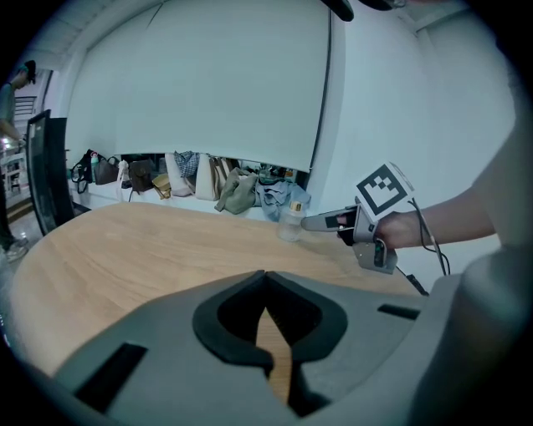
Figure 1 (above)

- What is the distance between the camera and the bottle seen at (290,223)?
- Looking through the camera, the bottle seen at (290,223) is about 31.3 centimeters away.
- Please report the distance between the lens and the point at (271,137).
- Measured from the camera, the point at (271,137) is 73.2 centimeters away.
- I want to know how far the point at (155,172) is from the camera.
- The range from the camera to the point at (155,172) is 95.4 centimeters.
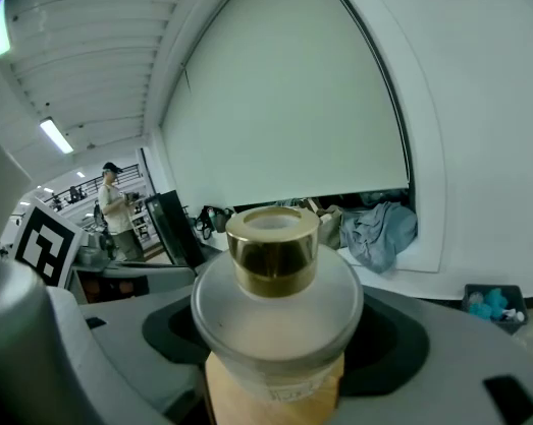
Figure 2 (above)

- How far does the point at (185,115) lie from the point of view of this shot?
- The camera is separated from the point at (185,115) by 178.6 centimeters.
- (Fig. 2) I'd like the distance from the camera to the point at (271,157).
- The estimated depth of the point at (271,157) from the camera is 106.9 centimeters.
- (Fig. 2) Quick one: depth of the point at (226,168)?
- From where the picture was taken, the point at (226,168) is about 150.9 centimeters away.
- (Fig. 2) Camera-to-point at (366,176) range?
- The estimated depth of the point at (366,176) from the camera is 68.3 centimeters.
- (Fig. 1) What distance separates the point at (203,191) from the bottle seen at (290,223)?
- A straight line from the point at (203,191) to the bottle seen at (290,223) would be 54.7 centimeters long.
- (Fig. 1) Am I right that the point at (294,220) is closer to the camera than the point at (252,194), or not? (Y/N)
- Y
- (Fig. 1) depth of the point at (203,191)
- From where the picture was taken, the point at (203,191) is about 64.9 centimeters away.
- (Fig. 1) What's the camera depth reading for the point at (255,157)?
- From where the picture was taken, the point at (255,157) is about 77.4 centimeters away.
